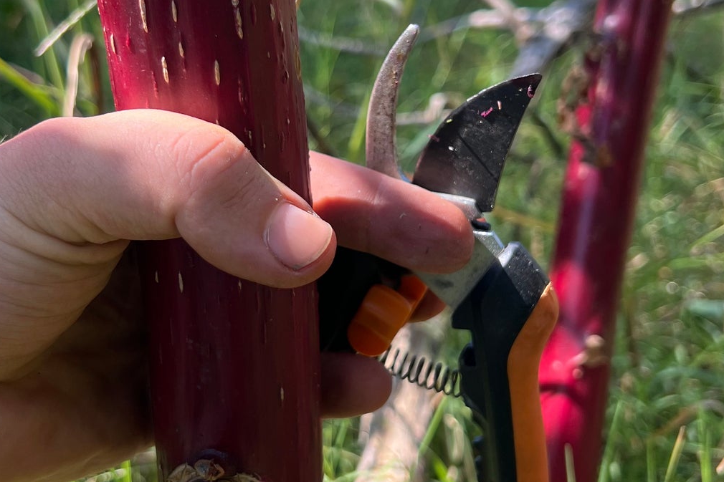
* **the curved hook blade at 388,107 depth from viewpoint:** 39.8 centimetres
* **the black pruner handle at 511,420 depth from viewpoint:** 43.0 centimetres
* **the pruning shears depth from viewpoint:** 41.5 centimetres
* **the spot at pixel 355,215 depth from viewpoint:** 41.0 centimetres
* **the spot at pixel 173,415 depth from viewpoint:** 34.9 centimetres
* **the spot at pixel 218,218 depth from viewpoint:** 31.9 centimetres
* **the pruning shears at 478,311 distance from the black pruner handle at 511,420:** 3.9 centimetres
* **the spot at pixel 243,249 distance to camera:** 32.3 centimetres
